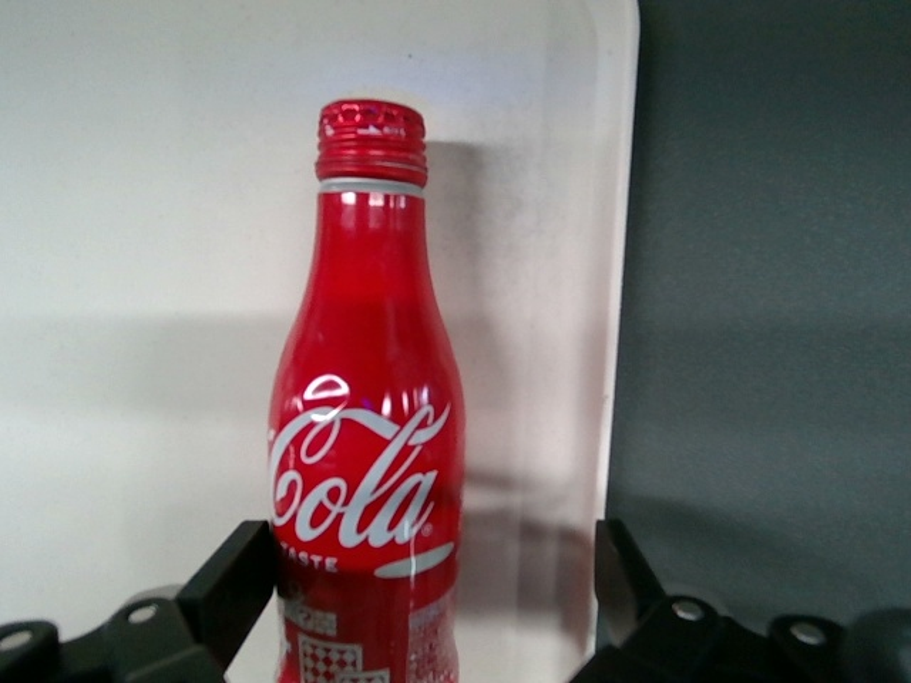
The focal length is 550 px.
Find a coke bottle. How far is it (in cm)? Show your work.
Location: (366, 440)
Edges: (274, 391), (461, 391)
Span in pixels = 461 - 274 = 187 px
Physical span ≈ 4.7 cm
Depth = focal length * physical span / span in pixels = 550 * 4.7 / 187 = 13.8 cm
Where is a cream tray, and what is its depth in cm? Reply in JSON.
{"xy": [155, 185], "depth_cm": 18.9}
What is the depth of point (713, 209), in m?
0.17
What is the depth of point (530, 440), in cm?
18.1
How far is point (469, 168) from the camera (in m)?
0.17
